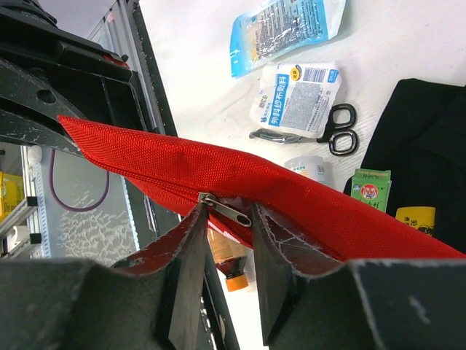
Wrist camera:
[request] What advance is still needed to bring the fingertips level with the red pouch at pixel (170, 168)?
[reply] 1.2cm
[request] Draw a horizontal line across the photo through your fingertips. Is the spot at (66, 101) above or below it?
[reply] Above
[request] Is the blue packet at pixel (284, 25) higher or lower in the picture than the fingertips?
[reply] Higher
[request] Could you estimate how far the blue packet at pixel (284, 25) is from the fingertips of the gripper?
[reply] 32.6cm
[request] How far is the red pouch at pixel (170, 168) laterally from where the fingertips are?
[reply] Left: 2.9cm
